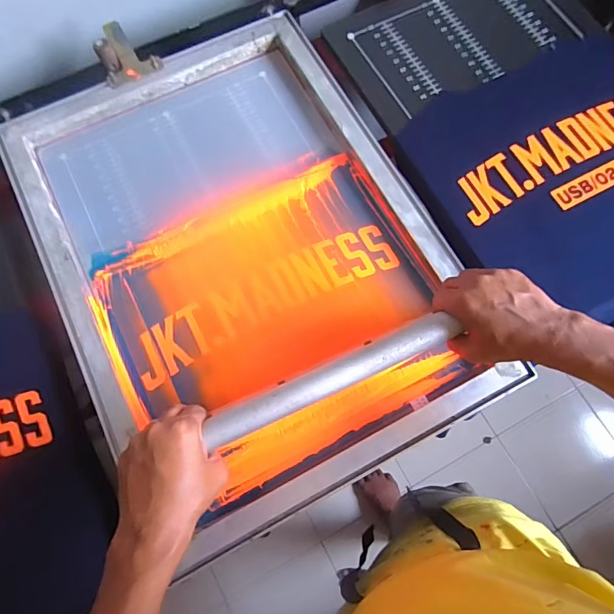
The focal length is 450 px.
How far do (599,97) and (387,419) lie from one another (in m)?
0.57

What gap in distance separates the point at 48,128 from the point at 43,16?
0.23 m

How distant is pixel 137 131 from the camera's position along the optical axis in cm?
70.9

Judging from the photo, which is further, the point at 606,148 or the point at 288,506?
the point at 606,148

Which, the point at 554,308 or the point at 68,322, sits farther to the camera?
the point at 68,322

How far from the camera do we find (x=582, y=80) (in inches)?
26.08

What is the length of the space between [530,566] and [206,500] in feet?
0.91

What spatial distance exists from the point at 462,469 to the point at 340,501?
36.1cm

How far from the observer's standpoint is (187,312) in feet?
1.96

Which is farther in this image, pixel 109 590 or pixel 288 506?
pixel 288 506

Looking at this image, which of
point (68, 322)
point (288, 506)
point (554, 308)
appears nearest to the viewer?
point (554, 308)

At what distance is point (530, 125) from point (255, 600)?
50.25 inches

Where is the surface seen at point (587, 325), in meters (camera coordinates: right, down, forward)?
(0.240, 0.016, 0.365)

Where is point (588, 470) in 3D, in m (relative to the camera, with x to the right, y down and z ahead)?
(0.863, 0.501, 1.278)

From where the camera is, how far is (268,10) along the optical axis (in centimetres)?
75.1

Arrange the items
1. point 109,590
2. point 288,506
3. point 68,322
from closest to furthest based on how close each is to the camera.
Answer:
point 109,590 < point 288,506 < point 68,322

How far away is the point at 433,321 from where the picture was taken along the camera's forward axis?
1.383ft

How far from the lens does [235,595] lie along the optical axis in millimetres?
1192

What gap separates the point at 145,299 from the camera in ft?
1.99

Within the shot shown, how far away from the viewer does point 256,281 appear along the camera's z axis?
0.59 m

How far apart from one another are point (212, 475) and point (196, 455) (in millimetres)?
25

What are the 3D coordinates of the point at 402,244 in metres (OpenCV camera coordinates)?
(0.128, -0.082, 0.598)

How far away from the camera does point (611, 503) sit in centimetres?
123.5
